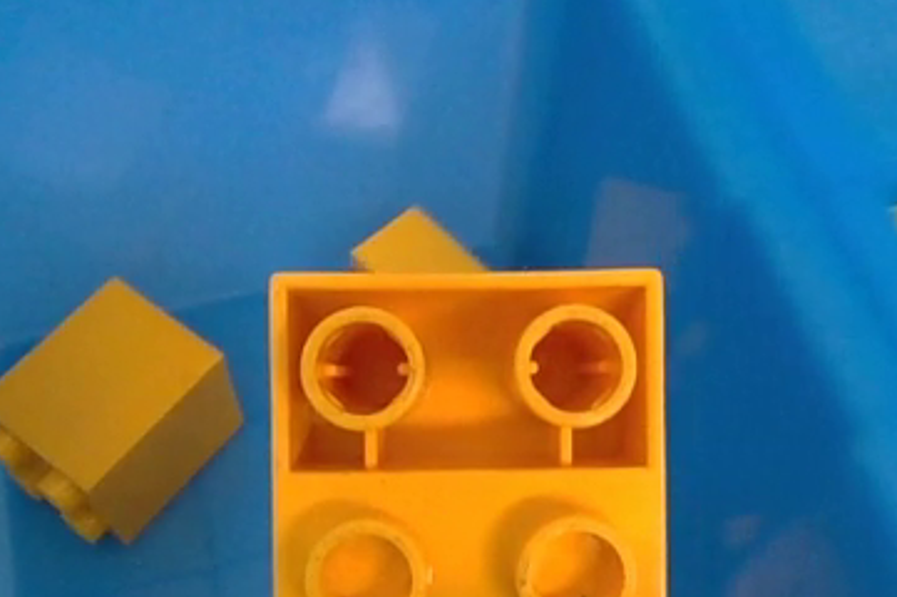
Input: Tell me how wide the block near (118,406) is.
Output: 4.5 cm.
